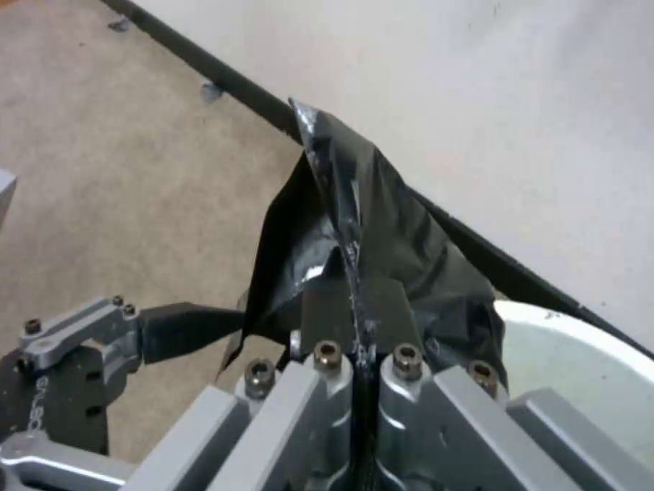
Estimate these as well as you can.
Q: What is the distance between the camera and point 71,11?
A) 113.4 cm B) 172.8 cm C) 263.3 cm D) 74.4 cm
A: A
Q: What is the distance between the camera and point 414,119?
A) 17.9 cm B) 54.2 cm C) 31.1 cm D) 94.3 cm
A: B
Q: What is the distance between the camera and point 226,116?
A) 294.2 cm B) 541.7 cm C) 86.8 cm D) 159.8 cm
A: C
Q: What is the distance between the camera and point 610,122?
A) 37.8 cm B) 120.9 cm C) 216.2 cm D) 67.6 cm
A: A
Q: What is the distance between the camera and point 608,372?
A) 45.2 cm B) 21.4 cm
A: B
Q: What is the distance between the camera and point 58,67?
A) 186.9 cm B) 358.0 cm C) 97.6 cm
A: C
